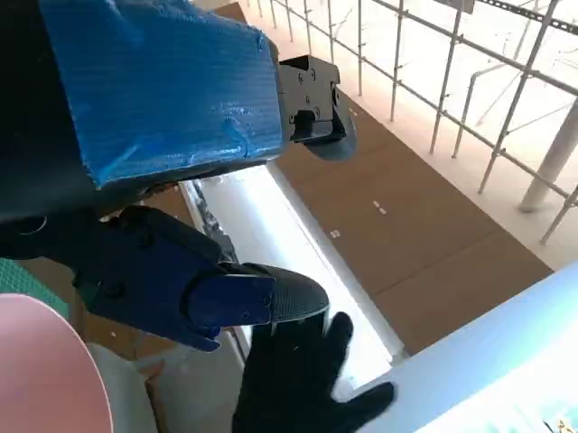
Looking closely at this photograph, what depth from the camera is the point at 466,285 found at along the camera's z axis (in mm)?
1932

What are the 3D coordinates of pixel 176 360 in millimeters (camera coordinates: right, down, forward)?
(-497, 633, 1572)

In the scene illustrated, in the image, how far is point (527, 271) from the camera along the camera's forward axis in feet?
6.29

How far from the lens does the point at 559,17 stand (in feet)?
6.63

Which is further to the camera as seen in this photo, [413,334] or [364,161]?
[364,161]

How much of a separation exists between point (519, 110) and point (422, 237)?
128.9 cm

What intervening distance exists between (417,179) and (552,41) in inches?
46.35

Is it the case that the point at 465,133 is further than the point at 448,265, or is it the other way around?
the point at 465,133

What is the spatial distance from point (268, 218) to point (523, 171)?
1.90 m

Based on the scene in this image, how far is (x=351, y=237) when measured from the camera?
7.525 ft

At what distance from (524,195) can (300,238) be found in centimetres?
158.8

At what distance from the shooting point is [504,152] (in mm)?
2604

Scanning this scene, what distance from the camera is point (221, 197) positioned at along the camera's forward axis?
293.3 centimetres

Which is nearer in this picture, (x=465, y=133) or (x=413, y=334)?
(x=413, y=334)

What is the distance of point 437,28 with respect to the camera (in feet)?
9.27

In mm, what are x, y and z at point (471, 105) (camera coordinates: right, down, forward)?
(1455, -901, 2780)

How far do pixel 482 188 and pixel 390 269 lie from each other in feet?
3.59

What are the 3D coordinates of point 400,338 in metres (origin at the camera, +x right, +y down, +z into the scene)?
(0.585, 0.624, 1.833)

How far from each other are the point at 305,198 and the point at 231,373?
4.500ft

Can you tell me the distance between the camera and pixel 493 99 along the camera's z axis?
2632 mm

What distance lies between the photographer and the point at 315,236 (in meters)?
2.40
